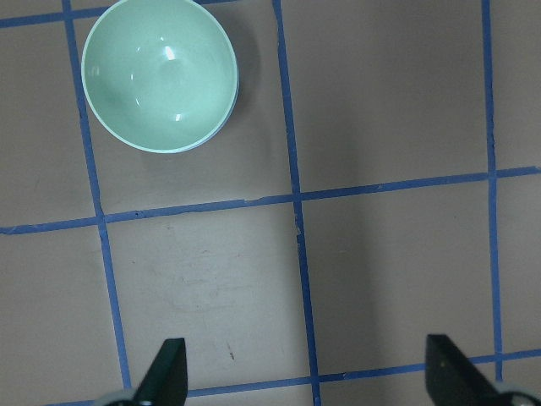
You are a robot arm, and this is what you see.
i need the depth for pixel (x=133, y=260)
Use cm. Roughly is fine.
49 cm
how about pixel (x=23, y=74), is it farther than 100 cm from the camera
No
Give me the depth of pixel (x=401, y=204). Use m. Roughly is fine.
0.48 m
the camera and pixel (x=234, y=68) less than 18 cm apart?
No
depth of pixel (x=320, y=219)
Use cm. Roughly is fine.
49 cm
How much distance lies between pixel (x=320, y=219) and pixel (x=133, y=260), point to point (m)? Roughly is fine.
0.24 m
